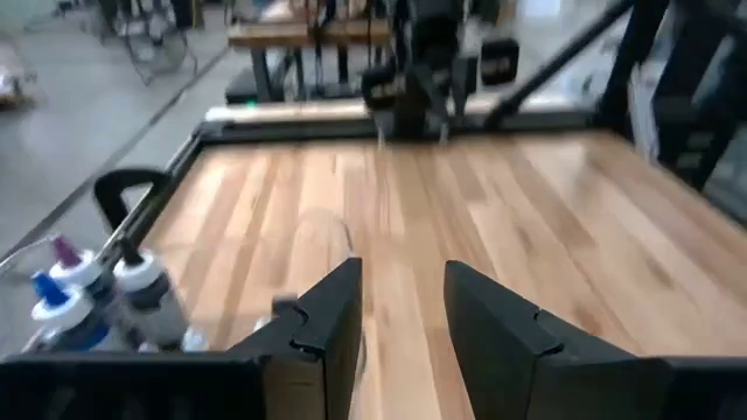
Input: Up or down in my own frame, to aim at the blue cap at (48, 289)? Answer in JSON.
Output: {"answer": "down"}
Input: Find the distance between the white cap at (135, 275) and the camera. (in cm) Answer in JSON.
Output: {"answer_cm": 27.6}
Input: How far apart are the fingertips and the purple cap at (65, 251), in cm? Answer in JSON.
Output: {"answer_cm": 27.9}
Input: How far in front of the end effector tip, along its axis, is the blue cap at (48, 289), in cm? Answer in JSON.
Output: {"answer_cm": 11.0}
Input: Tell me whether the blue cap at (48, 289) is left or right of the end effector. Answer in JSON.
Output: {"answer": "left"}
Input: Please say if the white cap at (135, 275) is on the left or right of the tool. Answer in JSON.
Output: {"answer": "left"}
